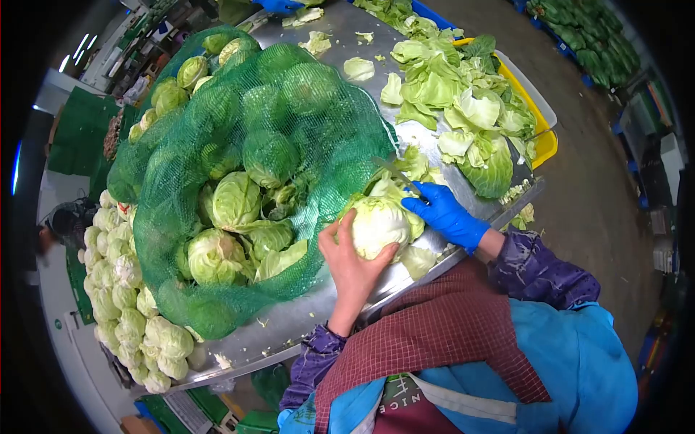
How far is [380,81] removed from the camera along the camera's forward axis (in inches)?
18.34

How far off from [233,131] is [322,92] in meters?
0.19

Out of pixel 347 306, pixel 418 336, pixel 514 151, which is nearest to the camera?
pixel 418 336

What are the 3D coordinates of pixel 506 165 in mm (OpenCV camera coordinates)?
(318, -117, 377)

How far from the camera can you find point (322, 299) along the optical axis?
0.45 meters

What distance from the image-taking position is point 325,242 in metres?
0.34

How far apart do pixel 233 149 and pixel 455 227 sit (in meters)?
0.43

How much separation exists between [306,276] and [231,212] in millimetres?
191

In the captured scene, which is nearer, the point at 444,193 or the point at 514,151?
the point at 444,193

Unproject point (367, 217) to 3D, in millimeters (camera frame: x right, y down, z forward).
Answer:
(20, -6, 341)

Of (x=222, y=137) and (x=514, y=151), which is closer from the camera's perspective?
(x=222, y=137)

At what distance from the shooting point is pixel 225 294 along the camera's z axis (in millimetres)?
345

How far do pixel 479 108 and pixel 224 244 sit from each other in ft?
2.06

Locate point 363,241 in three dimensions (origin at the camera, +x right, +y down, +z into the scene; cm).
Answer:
(1.4, 3.0, 33.9)

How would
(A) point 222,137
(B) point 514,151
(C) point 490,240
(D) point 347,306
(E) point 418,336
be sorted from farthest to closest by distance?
(B) point 514,151 → (A) point 222,137 → (D) point 347,306 → (C) point 490,240 → (E) point 418,336

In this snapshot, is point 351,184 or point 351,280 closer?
point 351,280

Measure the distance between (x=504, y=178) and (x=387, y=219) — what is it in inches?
10.84

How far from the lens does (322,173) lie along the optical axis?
43.2 cm

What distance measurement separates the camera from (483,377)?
0.421ft

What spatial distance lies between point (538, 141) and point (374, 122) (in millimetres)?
730

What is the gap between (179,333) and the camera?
0.45 meters

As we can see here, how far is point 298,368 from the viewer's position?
0.28m

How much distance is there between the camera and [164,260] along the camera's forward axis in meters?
0.33
